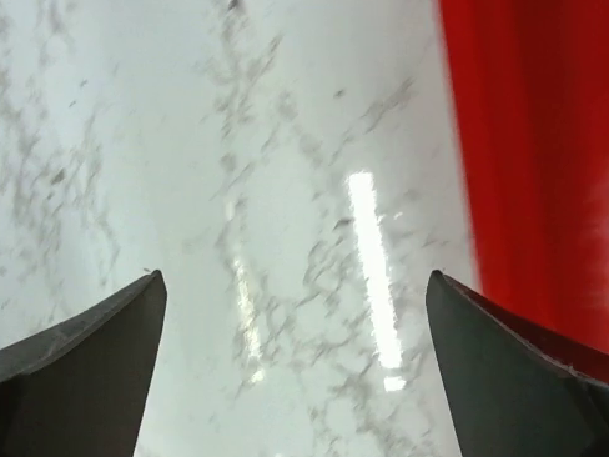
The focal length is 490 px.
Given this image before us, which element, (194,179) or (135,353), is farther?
(194,179)

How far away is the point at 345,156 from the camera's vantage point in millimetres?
307

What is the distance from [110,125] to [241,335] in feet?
0.66

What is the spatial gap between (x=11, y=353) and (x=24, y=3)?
1.459 feet

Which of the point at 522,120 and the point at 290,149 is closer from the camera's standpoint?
the point at 522,120

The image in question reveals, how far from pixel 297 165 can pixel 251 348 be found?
0.480 ft

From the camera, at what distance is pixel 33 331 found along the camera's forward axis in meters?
0.51

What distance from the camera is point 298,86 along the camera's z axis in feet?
1.03

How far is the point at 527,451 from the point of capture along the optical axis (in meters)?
0.09

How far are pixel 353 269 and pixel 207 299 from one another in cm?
12.9

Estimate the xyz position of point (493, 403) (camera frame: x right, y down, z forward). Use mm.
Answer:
(39, 36, 102)

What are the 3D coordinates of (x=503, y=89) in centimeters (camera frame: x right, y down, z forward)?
(9.9, -6.9, 24.0)

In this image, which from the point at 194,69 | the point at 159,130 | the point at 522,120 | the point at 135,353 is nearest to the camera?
the point at 135,353

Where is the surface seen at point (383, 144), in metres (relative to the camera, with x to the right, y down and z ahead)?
(0.048, -0.051, 0.294)

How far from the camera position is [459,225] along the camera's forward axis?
0.927ft

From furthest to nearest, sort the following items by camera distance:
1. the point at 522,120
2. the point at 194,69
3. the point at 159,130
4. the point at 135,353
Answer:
the point at 159,130 > the point at 194,69 > the point at 522,120 > the point at 135,353

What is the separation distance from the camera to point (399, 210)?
0.30 meters

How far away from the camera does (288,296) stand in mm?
348

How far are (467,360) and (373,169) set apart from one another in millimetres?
196

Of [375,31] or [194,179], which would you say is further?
[194,179]

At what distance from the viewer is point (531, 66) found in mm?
246

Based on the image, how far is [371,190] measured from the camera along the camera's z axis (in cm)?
30.4

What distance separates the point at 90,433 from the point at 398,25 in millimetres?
258
